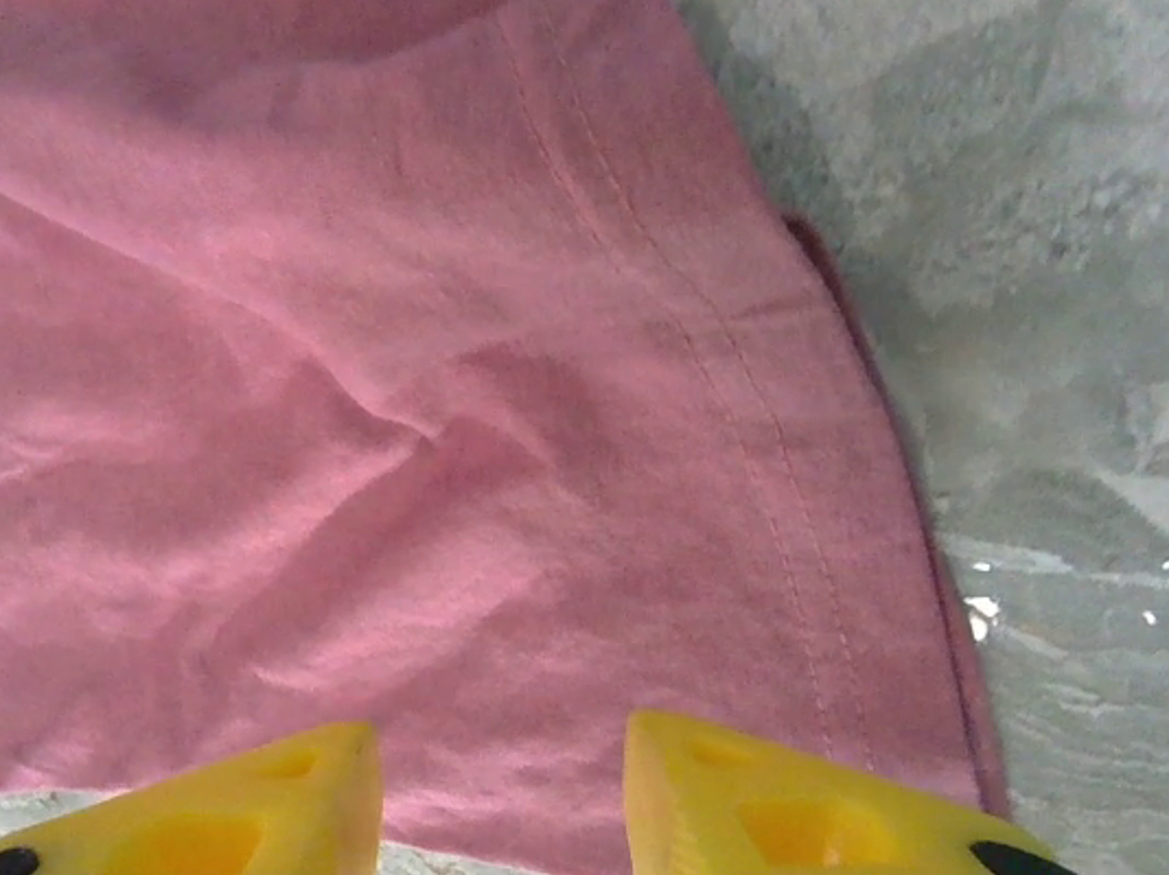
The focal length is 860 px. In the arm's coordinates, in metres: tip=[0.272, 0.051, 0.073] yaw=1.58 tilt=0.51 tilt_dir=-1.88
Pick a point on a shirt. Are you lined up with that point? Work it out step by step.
Shirt: at (340, 390)
Going straight down, the gripper lands at: (665, 550)
Gap right in the image ≈ -0.065 m
Gap up in the image ≈ 0.022 m
Image right, in the arm's axes = (cos(yaw), sin(yaw)) = (cos(1.58), sin(1.58)) = (-0.009, 1.000)
Image up, in the arm's axes = (-sin(yaw), cos(yaw)) = (-1.000, -0.009)
Move = gap right · image right + gap up · image up = -0.065 · (-0.009, 1.000) + 0.022 · (-1.000, -0.009) = (-0.021, -0.065) m
Goal = tip + move = (0.272, 0.051) + (-0.021, -0.065) = (0.251, -0.014) m
Distance to move = √((-0.021)² + (-0.065)²) = 0.068 m
Lined up (within 0.02 m)? 0.068 ≥ 0.02, so no
